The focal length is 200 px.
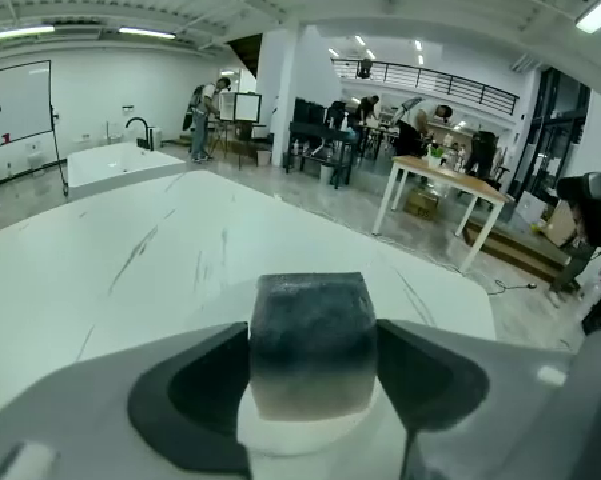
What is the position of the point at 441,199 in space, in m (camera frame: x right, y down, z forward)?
(2.046, -0.565, 2.498)

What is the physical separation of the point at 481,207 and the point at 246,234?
3.955m

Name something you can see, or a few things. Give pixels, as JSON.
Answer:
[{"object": "small grey block", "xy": [311, 339]}]

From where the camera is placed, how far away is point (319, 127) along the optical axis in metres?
2.770

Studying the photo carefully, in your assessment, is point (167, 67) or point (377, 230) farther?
point (167, 67)

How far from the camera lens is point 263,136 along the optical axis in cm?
419.1

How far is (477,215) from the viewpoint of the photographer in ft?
7.681

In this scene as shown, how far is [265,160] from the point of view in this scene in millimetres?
3662

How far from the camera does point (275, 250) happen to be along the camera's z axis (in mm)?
283

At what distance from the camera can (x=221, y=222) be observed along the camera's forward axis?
0.326m

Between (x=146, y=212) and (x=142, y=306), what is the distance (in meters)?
0.220

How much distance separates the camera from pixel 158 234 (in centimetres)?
27.3

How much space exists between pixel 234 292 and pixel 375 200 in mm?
2983

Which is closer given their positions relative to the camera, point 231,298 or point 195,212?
point 231,298

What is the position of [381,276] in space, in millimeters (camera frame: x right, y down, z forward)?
(108, 51, 258)

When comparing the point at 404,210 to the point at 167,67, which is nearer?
the point at 404,210

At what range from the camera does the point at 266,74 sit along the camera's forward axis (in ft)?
10.868

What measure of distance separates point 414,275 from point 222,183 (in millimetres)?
452
